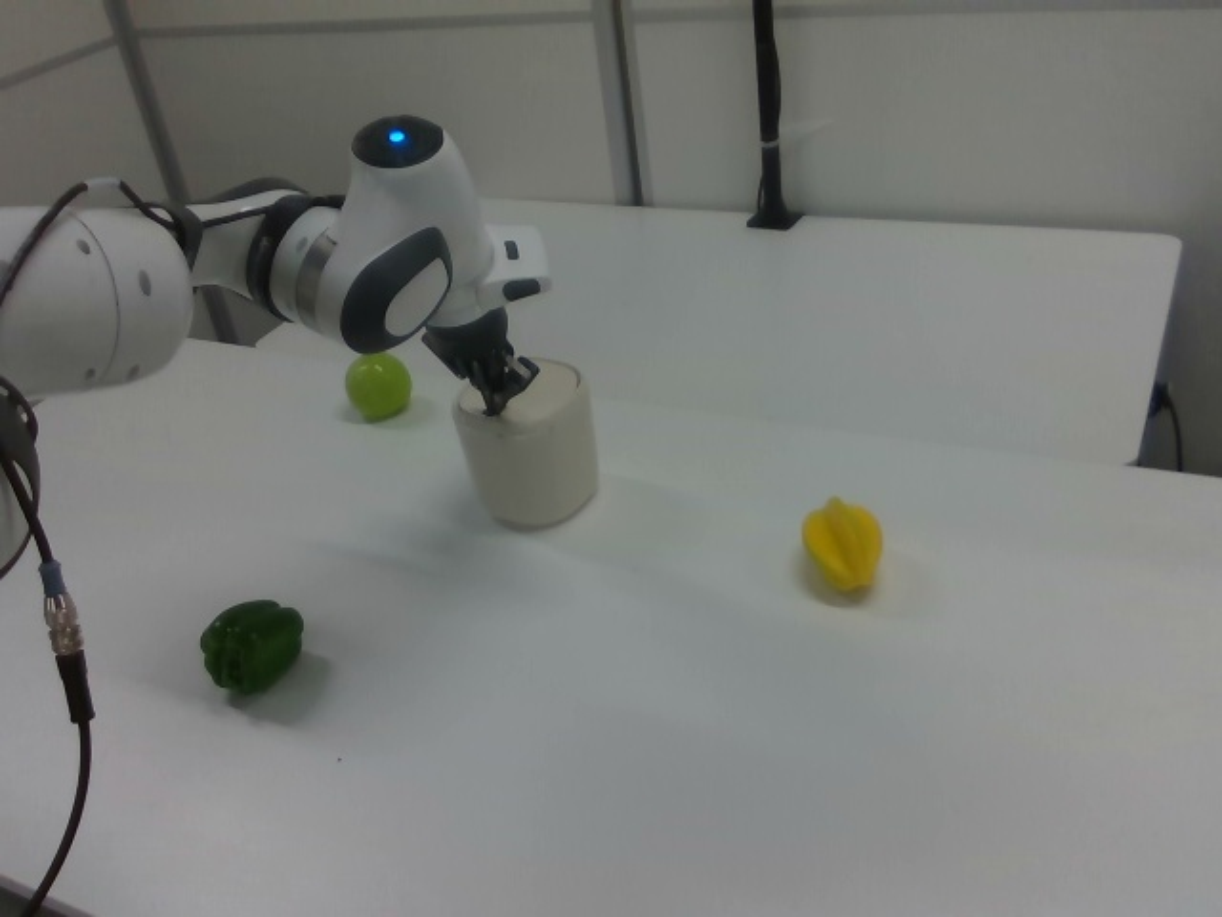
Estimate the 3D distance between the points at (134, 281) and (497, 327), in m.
0.414
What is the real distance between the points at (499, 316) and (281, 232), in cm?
22.2
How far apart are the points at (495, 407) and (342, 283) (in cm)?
32.9
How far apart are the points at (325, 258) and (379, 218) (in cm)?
5.0
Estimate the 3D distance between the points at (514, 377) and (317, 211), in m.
0.263
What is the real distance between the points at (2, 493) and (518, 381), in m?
0.567
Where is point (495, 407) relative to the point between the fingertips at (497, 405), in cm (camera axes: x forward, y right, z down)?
-1.5, 0.0, 0.3
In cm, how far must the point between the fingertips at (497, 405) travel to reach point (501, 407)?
2.0
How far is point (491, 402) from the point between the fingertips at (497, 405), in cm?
2.7
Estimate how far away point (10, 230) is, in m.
0.623
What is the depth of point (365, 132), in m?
0.882
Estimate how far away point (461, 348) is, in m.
1.037
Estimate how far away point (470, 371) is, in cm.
111.6
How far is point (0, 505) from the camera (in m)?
0.557
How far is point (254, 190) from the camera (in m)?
0.911
